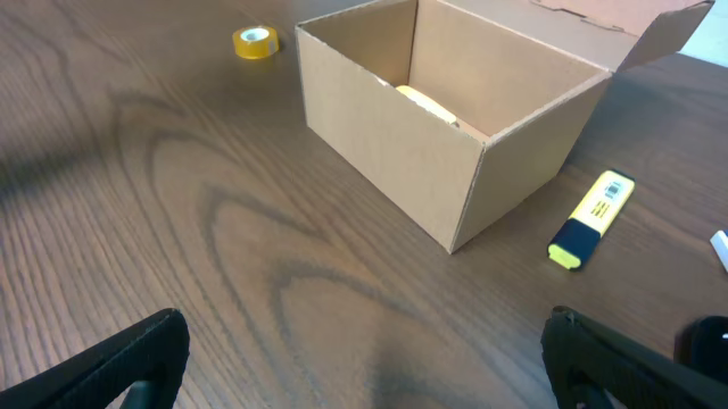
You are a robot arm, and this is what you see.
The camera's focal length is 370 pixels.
Input: Which side of the yellow tape roll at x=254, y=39, left or right, should a spoon go if it must sit between the yellow tape roll and the lid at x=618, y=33 in the picture?
1) right 2) left
Output: 1)
Input: Which half of the photo would a careless crop have to discard to lose the lid, right or left?
1) right 2) left
Output: 1)
Input: Which side of the frame should the arm head for if it wants to avoid the yellow tape roll: left or right?
1) right 2) left
Output: 1)
